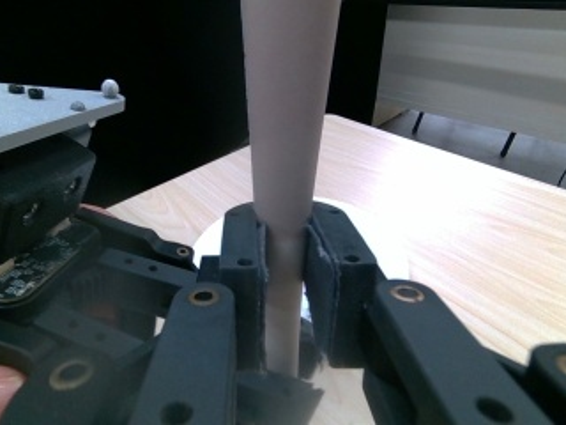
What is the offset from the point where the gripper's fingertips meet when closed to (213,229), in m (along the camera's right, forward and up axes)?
(-0.075, 0.302, -0.012)

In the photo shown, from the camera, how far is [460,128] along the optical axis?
1954mm

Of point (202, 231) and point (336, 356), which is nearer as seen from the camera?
point (336, 356)

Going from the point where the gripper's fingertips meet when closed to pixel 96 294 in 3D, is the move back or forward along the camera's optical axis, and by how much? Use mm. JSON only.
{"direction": "forward", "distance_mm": 32}

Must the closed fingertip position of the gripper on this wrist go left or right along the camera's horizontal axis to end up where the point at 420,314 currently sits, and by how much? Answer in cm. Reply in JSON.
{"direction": "right", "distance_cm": 2.4}

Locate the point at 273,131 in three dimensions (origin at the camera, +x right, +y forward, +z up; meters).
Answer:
(-0.002, 0.077, 0.016)

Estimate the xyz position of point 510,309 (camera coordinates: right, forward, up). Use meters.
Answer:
(0.179, 0.322, -0.077)

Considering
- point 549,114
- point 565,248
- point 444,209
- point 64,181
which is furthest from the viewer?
point 549,114

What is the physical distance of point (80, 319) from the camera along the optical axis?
0.382 feet

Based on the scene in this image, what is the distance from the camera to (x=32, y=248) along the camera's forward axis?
128 millimetres

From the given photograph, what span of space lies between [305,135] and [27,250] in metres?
0.11

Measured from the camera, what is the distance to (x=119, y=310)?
0.497ft

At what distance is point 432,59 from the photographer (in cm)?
147.1

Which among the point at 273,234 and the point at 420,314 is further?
the point at 273,234

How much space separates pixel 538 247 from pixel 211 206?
0.34 m

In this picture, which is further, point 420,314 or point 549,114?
point 549,114

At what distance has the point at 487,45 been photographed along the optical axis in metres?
1.31

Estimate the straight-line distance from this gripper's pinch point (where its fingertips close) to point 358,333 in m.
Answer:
0.04

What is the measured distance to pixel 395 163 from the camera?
0.52m

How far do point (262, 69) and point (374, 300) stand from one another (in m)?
0.05

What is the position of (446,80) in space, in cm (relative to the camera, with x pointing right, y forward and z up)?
(59.6, 146.9, 48.5)

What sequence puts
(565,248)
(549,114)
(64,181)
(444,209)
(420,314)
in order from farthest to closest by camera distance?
1. (549,114)
2. (444,209)
3. (565,248)
4. (64,181)
5. (420,314)

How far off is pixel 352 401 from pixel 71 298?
0.674 feet

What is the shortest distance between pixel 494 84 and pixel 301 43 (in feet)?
4.98

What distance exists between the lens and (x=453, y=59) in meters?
1.42

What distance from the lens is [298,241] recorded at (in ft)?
0.31

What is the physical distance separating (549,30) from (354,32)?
21.81 inches
